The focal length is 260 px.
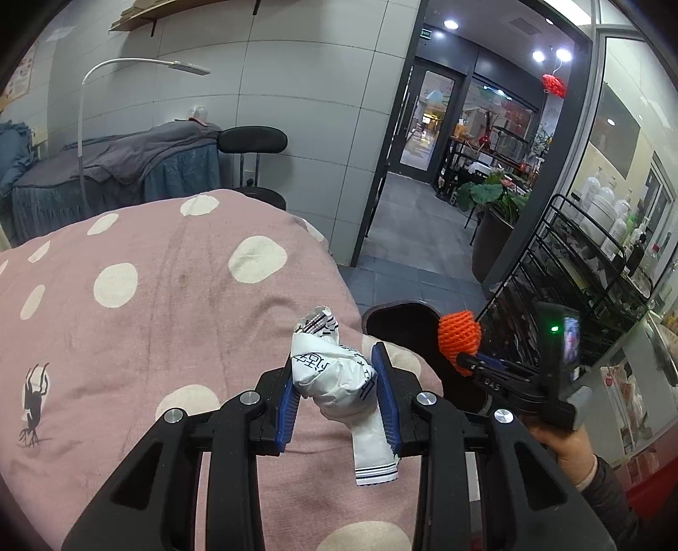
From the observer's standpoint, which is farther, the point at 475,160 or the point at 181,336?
the point at 475,160

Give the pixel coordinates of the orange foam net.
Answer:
(460, 335)

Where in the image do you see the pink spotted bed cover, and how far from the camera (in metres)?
(148,305), 0.235 metres

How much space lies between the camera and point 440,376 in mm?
552

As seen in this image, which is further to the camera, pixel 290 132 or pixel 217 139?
pixel 290 132

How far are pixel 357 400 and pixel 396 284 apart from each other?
56.37 inches

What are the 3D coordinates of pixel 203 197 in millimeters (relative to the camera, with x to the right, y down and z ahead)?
(-229, -146, 375)

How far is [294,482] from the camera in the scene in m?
0.130

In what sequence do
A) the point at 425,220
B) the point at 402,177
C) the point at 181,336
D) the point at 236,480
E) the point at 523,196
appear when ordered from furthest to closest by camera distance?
the point at 402,177
the point at 425,220
the point at 523,196
the point at 181,336
the point at 236,480

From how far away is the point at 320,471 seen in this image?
139 millimetres

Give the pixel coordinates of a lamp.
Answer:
(188, 68)

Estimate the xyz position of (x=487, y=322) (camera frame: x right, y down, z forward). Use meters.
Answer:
(0.710, 0.183, 1.105)

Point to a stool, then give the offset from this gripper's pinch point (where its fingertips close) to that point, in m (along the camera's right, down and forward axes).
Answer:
[252,142], offset (-0.390, -0.666, 0.859)

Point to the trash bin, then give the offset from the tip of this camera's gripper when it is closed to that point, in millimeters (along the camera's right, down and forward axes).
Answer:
[394,318], offset (121, 40, 441)

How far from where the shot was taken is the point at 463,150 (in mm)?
3365

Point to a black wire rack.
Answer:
[585, 280]

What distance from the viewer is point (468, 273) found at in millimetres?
2075

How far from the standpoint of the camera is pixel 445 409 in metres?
0.071

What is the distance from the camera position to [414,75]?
2942 mm

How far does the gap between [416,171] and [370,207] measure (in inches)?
129.08

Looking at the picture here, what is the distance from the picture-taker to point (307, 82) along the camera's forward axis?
35.23 inches

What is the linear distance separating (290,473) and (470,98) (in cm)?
468.2

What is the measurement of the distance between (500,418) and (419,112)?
4.460 meters
